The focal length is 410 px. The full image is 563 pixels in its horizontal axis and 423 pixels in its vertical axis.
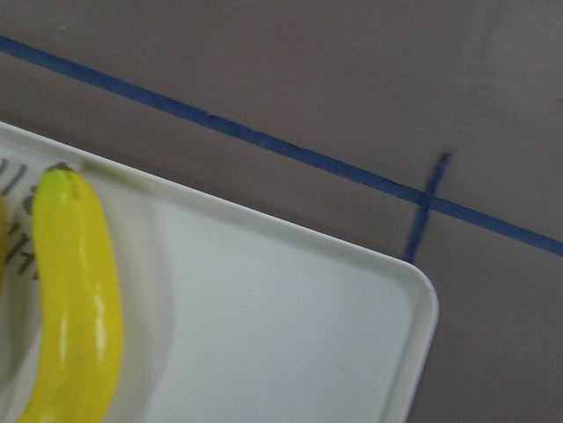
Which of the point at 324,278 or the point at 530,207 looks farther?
the point at 530,207

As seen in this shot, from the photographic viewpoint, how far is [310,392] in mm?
268

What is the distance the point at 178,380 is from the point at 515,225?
0.260m

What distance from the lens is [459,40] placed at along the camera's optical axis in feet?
0.999

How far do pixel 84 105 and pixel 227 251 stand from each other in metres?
0.132

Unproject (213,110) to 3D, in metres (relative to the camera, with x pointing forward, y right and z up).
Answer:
(0.276, -0.046, 0.070)

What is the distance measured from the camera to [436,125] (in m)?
0.297

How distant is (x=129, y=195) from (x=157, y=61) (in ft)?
0.301

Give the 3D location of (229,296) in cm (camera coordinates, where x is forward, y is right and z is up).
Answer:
(26.6, -3.4, -5.4)

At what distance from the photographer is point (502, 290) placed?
29.5 centimetres

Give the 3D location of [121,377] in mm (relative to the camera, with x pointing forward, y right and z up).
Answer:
(253, -99, -101)

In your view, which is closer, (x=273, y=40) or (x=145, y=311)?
(x=145, y=311)

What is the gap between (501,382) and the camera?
290 mm

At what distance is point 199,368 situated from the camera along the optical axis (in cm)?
26.0

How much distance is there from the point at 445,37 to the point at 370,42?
0.058 m

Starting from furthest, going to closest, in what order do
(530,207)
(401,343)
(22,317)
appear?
(530,207) > (401,343) > (22,317)

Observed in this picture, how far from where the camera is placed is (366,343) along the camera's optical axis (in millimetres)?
275

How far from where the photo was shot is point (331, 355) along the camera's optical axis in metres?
0.271

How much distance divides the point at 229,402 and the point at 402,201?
0.178 m

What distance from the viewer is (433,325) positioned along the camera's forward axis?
274 mm

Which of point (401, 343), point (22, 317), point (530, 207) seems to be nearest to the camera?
point (22, 317)

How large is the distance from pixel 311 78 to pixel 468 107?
119mm
